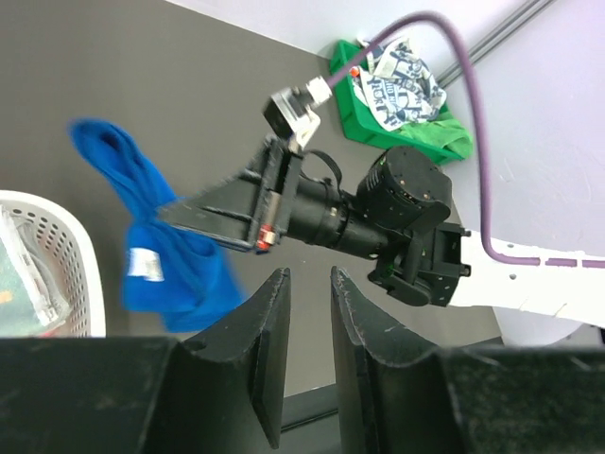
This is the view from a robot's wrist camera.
Along the camera's viewing axis, the spot at pixel (x=464, y=92) is 39.6 in out.
The segment joining the spot at pixel (x=351, y=328) and the spot at pixel (x=296, y=338) has a length of 19.5 in.
distance from the spot at pixel (x=75, y=172) to the spot at pixel (x=464, y=92) is roughly 37.6 in
The spot at pixel (x=108, y=176) lies at roughly 11.4 in from the camera.
Of the two, the spot at pixel (x=125, y=64) and the spot at pixel (x=527, y=100), the one nearest the camera is the spot at pixel (x=125, y=64).
Of the spot at pixel (x=296, y=338) and the spot at pixel (x=351, y=328), the one nearer the lens is the spot at pixel (x=351, y=328).
The depth of the spot at pixel (x=75, y=172) is 18.5 in.
